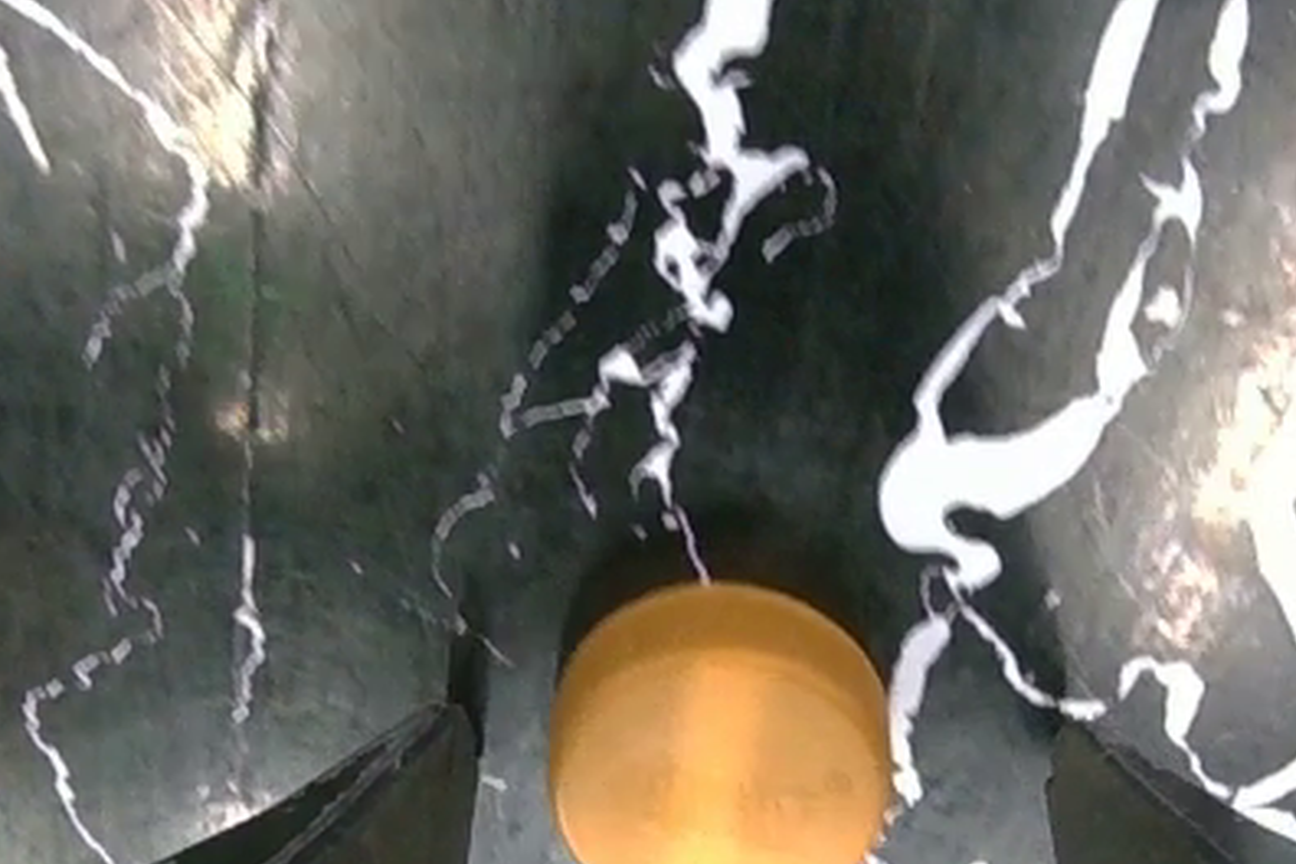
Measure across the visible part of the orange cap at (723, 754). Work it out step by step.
True size ≈ 3.5 cm
Opposite edges: (551, 754), (888, 754)
Apparent size = 888 − 551 = 337 px
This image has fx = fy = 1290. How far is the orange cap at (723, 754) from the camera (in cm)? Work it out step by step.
Depth = focal length × true size / apparent size = 1290 × 3.5 / 337 = 13.4 cm
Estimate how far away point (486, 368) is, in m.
0.132
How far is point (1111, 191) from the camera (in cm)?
12.4
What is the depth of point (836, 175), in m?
0.123
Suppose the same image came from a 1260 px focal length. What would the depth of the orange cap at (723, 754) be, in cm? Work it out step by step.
Depth = focal length × true size / apparent size = 1260 × 3.5 / 337 = 13.1 cm
